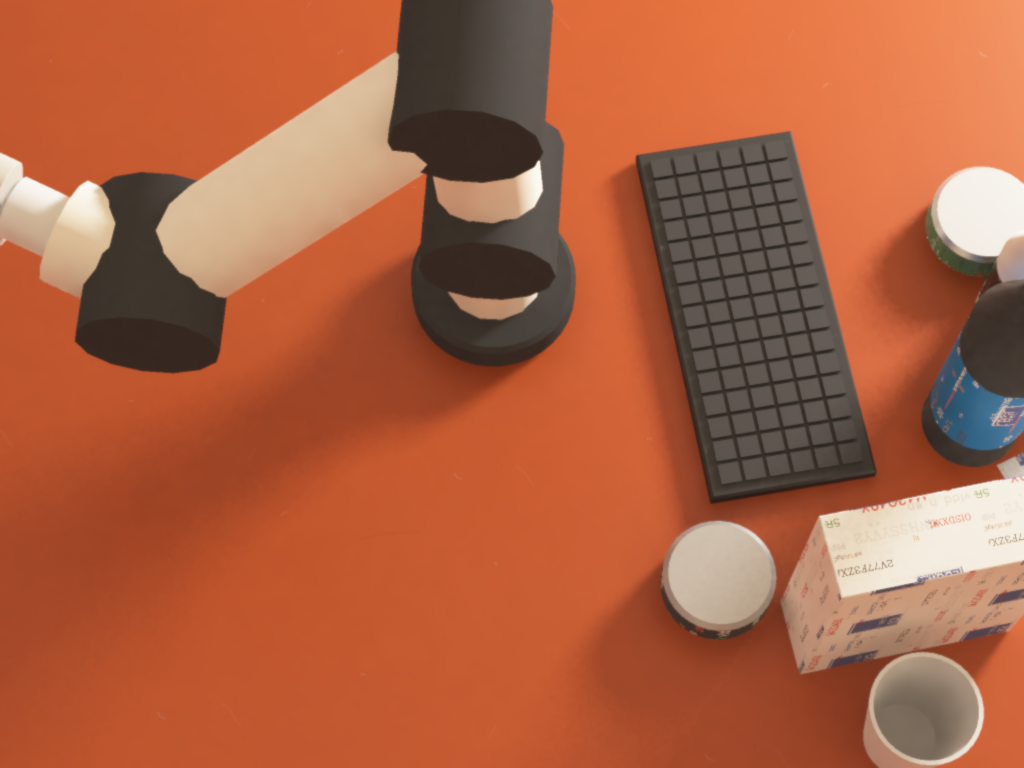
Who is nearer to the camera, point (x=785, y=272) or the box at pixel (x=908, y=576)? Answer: the box at pixel (x=908, y=576)
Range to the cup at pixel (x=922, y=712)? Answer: 1.56 metres
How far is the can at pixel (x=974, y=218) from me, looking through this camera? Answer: 1.67 metres
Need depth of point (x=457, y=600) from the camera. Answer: 1.59 metres
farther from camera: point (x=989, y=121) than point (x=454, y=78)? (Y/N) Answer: Y
